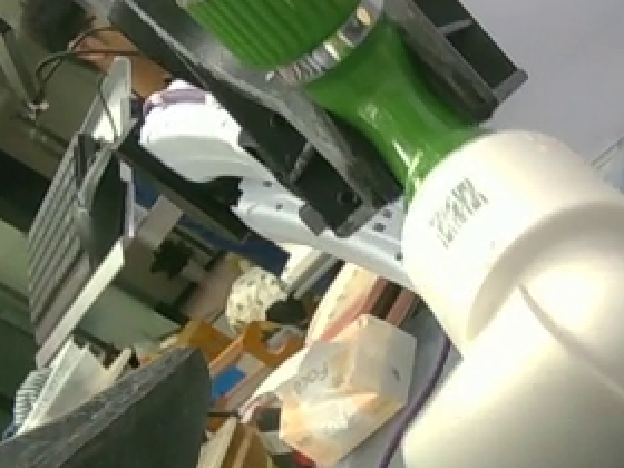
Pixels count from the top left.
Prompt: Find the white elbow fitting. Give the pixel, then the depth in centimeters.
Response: column 562, row 342, 11 centimeters

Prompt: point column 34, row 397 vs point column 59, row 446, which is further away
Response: point column 34, row 397

